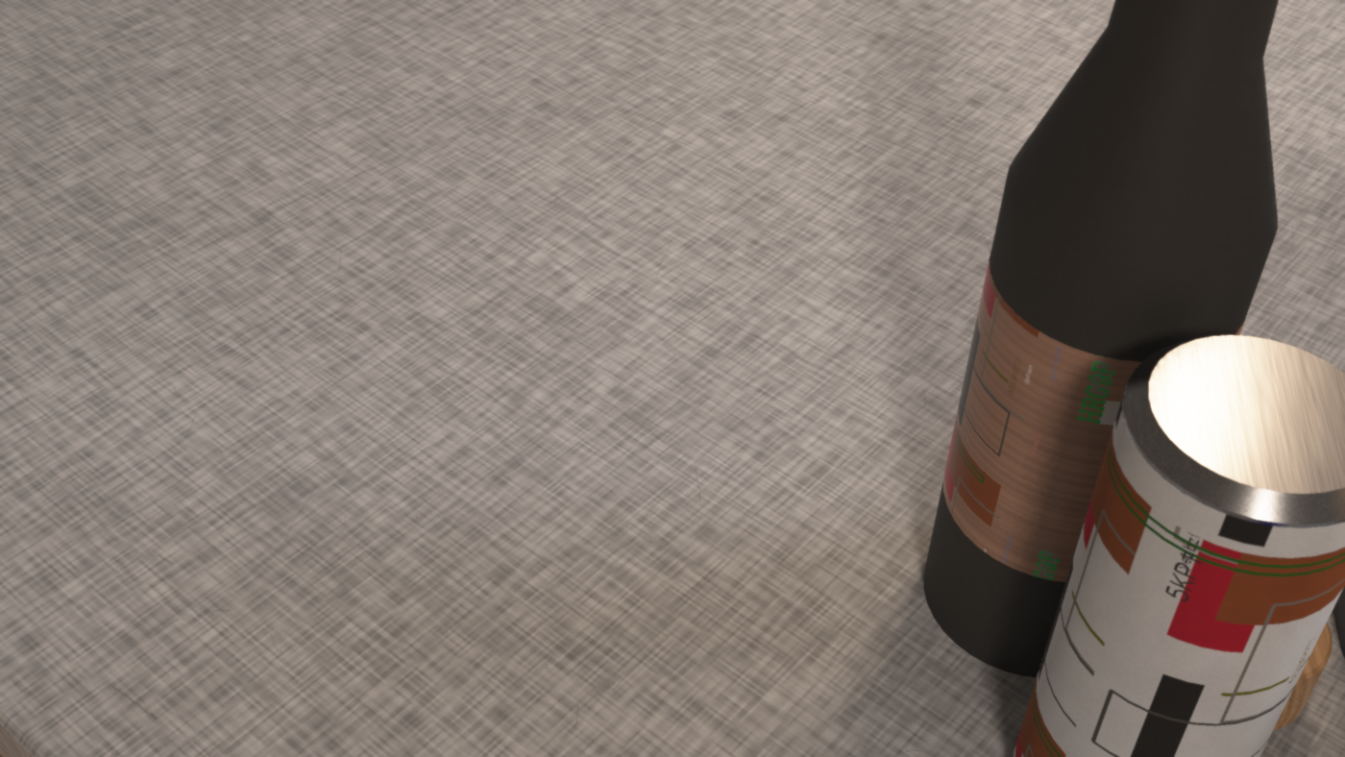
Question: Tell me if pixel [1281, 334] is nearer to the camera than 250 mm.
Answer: no

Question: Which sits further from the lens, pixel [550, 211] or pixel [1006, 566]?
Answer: pixel [550, 211]

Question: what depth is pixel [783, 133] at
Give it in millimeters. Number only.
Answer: 612

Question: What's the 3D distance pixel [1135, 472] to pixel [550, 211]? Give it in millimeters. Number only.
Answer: 310

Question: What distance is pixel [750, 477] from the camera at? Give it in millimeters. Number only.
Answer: 471

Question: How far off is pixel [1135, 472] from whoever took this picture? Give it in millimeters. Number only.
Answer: 302

